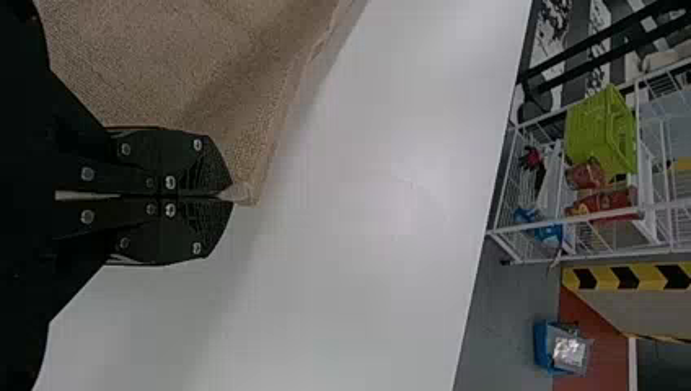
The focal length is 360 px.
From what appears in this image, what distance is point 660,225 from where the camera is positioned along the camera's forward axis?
163.6 cm

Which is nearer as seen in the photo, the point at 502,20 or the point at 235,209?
the point at 235,209

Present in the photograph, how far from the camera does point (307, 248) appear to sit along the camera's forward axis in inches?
11.14

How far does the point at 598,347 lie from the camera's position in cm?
211.5

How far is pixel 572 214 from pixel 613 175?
0.285 meters

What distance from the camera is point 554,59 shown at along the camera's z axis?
1.958 m

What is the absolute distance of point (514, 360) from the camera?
63.67 inches

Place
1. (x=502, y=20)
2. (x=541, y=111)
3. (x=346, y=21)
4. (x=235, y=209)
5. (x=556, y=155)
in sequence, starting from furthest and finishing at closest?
(x=541, y=111)
(x=556, y=155)
(x=502, y=20)
(x=346, y=21)
(x=235, y=209)

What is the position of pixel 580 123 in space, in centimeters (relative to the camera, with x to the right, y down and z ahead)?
(102.9, -31.8, 156.8)

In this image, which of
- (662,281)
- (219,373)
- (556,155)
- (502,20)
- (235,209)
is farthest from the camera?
(556,155)

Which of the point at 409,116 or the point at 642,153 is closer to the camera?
the point at 409,116

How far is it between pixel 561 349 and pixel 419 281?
176.8 cm

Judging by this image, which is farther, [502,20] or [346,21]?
[502,20]

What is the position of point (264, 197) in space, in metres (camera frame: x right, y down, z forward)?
(-0.066, 0.003, 0.272)

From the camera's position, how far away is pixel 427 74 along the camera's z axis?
0.422 m

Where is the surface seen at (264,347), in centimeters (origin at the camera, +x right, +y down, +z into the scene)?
(-6.0, 10.8, 24.7)

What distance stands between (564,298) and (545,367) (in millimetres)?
500

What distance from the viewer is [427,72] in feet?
1.388

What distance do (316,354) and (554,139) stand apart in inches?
94.10

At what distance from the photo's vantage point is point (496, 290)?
5.444ft

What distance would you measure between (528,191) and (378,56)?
166.5 cm

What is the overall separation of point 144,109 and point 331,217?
161 mm

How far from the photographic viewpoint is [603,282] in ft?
6.122
